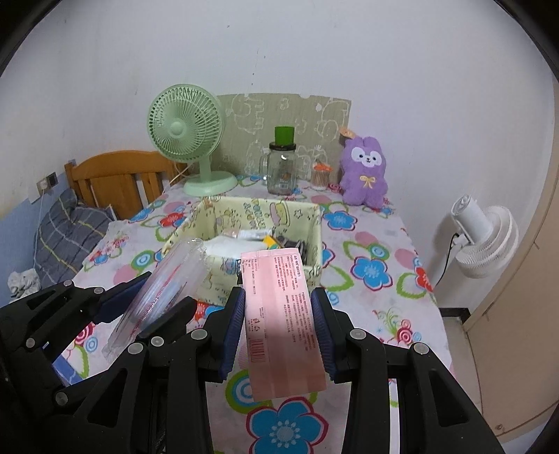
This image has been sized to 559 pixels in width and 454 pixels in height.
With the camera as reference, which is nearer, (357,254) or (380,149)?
(357,254)

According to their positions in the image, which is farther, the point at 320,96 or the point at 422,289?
the point at 320,96

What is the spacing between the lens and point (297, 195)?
0.588 meters

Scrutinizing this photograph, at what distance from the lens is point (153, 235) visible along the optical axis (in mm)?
426

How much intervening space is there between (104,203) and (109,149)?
32.0cm

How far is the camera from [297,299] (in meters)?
0.117

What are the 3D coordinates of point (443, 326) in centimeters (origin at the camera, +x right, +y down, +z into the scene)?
(26.6, 14.0, 24.9)

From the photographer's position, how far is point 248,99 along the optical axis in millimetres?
564

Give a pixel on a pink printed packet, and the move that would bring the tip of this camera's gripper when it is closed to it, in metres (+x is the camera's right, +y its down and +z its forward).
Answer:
(281,314), offset (0.001, 0.004, -0.017)

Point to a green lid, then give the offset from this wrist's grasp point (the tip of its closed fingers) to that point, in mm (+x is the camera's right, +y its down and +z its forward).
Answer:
(284, 136), offset (16, -297, 371)

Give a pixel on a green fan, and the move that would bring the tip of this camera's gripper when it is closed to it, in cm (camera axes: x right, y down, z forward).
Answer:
(188, 139), offset (-21.5, -27.7, 31.6)

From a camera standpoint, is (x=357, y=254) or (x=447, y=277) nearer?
(x=357, y=254)

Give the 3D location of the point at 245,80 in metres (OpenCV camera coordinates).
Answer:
(-0.101, -0.489, 0.526)

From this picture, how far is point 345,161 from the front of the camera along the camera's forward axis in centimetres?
55.6

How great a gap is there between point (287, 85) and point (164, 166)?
0.527 meters

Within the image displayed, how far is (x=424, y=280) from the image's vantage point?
1.091 ft

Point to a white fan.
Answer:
(485, 237)

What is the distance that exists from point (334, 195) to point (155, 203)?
52.3cm

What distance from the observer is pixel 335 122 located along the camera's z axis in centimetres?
56.6

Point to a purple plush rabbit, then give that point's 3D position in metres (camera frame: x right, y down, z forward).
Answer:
(365,171), at (0.233, -0.181, 0.520)

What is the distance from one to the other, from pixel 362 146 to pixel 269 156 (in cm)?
26.6

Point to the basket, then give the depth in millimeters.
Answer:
(244, 216), 361 millimeters

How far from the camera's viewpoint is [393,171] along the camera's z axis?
0.613 meters
